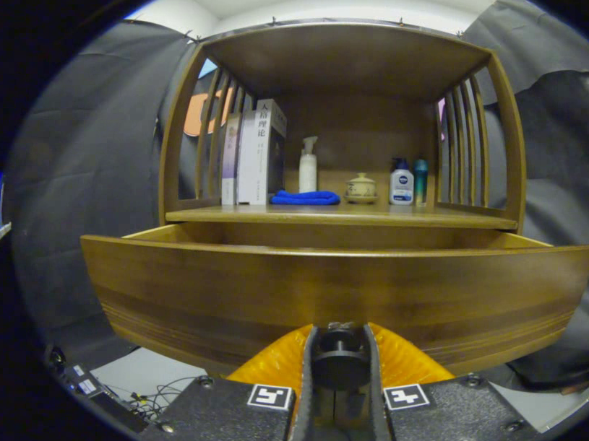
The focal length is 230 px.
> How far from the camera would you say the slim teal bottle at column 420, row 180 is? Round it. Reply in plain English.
The camera is 55 cm from the slim teal bottle at column 420, row 180.
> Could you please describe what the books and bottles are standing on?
They are standing on the shelf of a brown wooden cabinet with slatted sides.
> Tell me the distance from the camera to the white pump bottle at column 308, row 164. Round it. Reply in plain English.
Close to 58 cm.
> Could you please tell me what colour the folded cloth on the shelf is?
Bright blue
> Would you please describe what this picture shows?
A gripper with orange pads is in front of a wooden cabinet with an open drawer, and the shelf above holds books, a folded cloth, a small lidded pot and several bottles.
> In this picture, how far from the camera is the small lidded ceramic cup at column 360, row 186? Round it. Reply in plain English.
About 52 cm.
